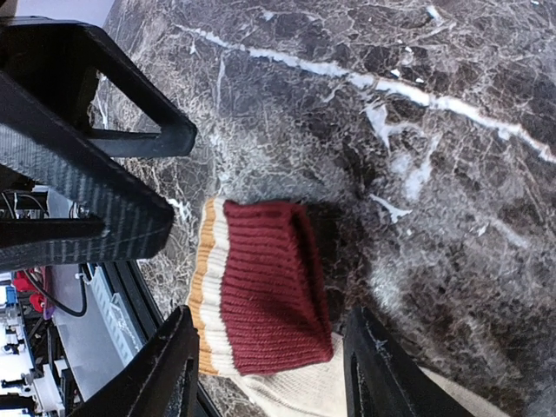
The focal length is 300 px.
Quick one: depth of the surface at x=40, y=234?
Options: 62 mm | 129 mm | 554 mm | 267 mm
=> 62 mm
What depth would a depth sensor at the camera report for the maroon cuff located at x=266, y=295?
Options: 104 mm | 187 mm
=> 104 mm
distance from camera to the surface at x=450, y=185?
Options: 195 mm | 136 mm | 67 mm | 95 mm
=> 95 mm
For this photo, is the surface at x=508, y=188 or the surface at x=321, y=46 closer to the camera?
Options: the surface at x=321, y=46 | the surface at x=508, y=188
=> the surface at x=508, y=188
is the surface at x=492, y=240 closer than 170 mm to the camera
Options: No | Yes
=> Yes
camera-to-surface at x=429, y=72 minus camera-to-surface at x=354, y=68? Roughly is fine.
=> -21 mm
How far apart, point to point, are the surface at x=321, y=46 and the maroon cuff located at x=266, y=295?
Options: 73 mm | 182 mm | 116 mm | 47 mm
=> 116 mm
